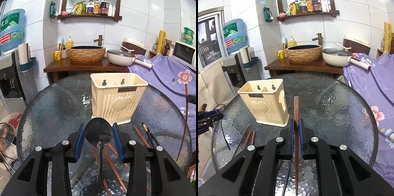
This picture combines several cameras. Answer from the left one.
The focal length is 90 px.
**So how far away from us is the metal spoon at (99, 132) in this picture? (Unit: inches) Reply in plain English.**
The depth is 4.2 in.

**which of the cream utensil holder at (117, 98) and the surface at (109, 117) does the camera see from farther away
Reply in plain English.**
The surface at (109, 117) is further.

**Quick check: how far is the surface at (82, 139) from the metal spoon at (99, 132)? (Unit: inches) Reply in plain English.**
Best guess: 0.9 in.

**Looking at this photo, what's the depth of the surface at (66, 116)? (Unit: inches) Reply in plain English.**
About 12.5 in from the camera.

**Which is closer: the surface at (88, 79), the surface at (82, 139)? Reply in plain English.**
That would be the surface at (82, 139).

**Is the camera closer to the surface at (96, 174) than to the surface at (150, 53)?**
yes

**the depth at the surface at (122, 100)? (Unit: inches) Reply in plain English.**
Close to 8.9 in.

